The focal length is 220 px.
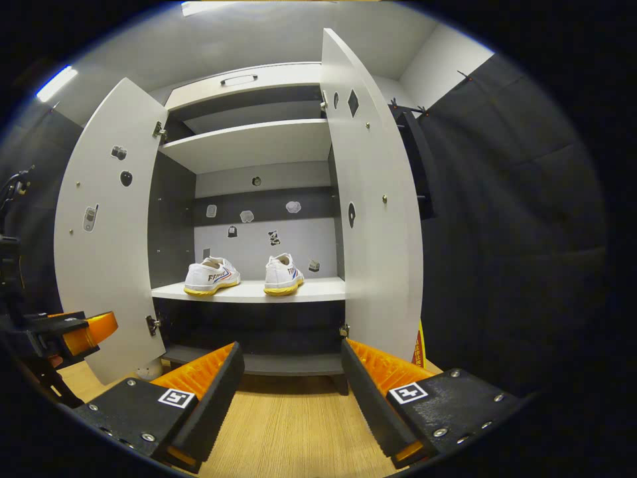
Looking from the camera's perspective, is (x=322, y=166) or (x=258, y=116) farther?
(x=322, y=166)

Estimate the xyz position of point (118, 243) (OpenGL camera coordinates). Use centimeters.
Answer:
(-40.5, -0.8, -28.8)

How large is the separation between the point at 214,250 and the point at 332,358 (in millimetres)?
548

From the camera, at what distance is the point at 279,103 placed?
522 mm

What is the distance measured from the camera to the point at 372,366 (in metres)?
0.107

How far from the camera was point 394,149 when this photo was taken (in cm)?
16.5

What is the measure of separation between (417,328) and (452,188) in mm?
930

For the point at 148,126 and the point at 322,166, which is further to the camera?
the point at 322,166

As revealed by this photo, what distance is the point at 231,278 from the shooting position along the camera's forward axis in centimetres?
51.1

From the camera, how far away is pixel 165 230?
1.592 feet

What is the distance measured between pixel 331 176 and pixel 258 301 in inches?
19.51

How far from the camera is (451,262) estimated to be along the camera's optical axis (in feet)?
2.734

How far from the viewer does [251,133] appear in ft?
1.502

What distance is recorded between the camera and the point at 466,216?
0.761 meters

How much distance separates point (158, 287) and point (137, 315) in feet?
0.406

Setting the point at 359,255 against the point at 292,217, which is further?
the point at 292,217

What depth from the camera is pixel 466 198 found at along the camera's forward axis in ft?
2.473

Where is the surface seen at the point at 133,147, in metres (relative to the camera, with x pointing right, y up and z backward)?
(-0.414, 0.250, -0.301)

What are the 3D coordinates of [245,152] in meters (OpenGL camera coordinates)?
(-0.211, 0.301, -0.565)

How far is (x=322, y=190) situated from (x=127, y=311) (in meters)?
0.711

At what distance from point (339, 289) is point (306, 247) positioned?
0.946 feet

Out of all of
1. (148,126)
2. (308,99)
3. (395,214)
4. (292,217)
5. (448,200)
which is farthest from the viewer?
(448,200)

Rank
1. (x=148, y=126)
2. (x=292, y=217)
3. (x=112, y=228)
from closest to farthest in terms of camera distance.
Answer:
(x=112, y=228) < (x=148, y=126) < (x=292, y=217)
